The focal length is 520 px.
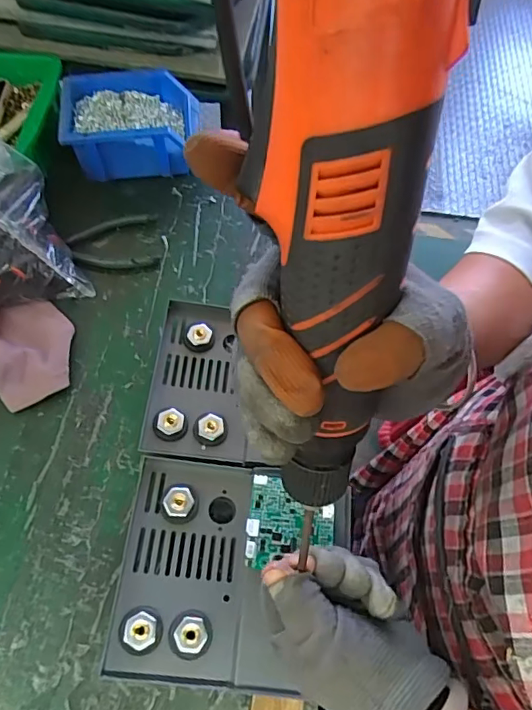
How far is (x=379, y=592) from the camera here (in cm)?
28.9

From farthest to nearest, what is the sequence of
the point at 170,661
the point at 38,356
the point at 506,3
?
1. the point at 506,3
2. the point at 38,356
3. the point at 170,661

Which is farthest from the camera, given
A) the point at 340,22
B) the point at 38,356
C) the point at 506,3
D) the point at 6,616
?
the point at 506,3

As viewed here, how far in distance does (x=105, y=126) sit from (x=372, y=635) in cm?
54.1

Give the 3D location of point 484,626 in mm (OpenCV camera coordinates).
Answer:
(121, 151, 291)

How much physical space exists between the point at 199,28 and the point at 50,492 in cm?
57.1

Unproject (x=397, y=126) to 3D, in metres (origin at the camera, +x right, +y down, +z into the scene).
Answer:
(0.033, -0.056, 0.130)

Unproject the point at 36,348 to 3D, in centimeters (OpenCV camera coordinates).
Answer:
(-21.8, -0.6, 49.9)

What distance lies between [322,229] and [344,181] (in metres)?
0.015

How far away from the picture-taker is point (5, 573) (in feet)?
1.405

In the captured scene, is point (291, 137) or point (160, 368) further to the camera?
point (160, 368)

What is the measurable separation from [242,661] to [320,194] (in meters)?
0.355

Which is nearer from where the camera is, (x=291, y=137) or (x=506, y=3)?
(x=291, y=137)

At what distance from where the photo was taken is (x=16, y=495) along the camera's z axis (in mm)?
456

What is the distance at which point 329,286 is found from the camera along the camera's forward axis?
0.159 metres

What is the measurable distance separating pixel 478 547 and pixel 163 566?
24.5 cm

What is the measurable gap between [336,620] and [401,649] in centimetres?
3.9

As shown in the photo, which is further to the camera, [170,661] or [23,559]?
[23,559]

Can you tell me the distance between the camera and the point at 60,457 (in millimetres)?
472

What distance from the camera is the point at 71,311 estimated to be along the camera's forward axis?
536 millimetres

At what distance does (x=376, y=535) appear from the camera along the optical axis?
506 mm

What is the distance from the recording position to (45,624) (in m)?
0.412

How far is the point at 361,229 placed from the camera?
146 millimetres
